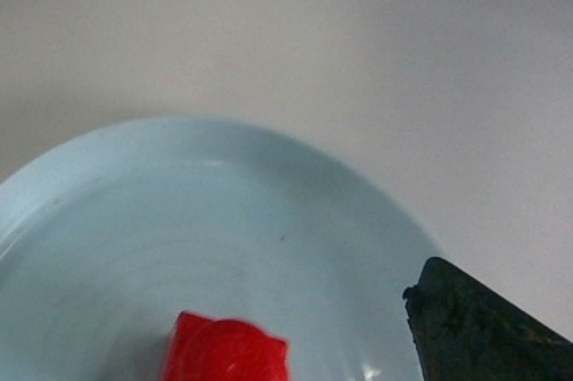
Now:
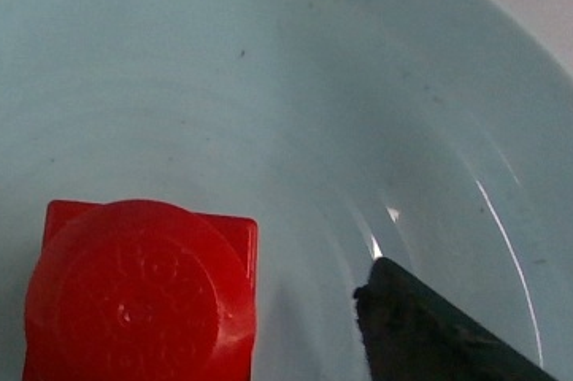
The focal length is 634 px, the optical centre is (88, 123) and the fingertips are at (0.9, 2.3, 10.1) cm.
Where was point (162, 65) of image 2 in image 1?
[234, 236]
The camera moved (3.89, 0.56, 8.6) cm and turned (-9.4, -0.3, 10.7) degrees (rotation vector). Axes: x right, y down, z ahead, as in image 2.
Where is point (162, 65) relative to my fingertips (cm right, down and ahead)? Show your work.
Match in image 1: (234, 236)
Lens distortion: small
Without the rotation = (234, 236) rotated by (9.4, 0.3, -10.7) degrees = (244, 103)
Disparity in x = 244 - 162 = 82 px
Pixels from centre = 244 - 88 = 156 px
Depth = (focal length * move right - pixels from centre * move ahead) / disparity = (634 * 3.89 - 156 * 8.6) / 82 = (2466.26 - 1341.6) / 82 = 1124.66 / 82 = 13.7 cm
Right of the camera = (x - centre x) * depth / focal length = (162 - 88) * 13.7 / 634 = 1.6 cm
Down from the camera = (y - centre y) * depth / focal length = (65 - 123) * 13.7 / 634 = -1.3 cm
Offset = (right, down, depth) - fingertips = (1.6, -1.3, 13.7) - (0.9, 2.3, 10.1) = (0.7, -3.6, 3.6) cm
Would the fingertips close on that exact spot? no
